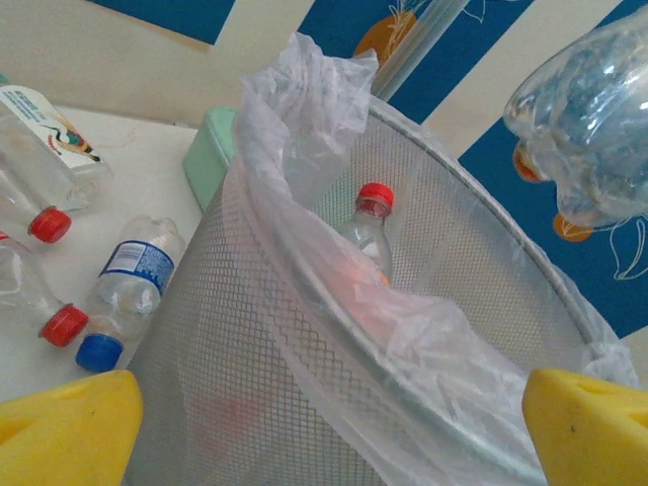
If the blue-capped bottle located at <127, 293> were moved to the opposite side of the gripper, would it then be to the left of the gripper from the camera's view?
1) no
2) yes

1

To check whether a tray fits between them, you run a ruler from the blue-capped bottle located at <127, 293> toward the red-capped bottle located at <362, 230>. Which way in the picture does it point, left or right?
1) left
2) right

2

